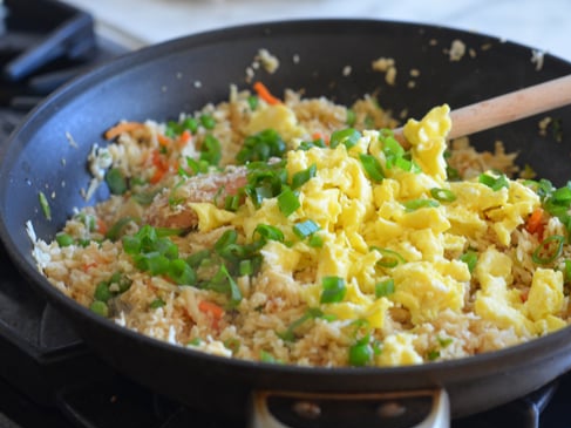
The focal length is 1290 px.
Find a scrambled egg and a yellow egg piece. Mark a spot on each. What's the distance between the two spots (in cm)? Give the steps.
Scrambled egg: pixel (399, 236), depth ≈ 52.9 cm
Yellow egg piece: pixel (276, 122), depth ≈ 63.4 cm
Offset across the image ≈ 7.8 cm
Depth offset = 63.4 - 52.9 = 10.5 cm
Total distance = √(offset across the image² + depth offset²) = √(7.8² + 10.5²) = 13.1 cm
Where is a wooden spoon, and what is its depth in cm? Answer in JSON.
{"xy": [539, 97], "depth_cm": 57.6}
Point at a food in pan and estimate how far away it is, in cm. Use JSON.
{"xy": [339, 238], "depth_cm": 52.1}
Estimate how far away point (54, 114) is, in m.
0.58
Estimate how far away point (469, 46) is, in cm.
64.0
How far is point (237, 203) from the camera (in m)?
0.55
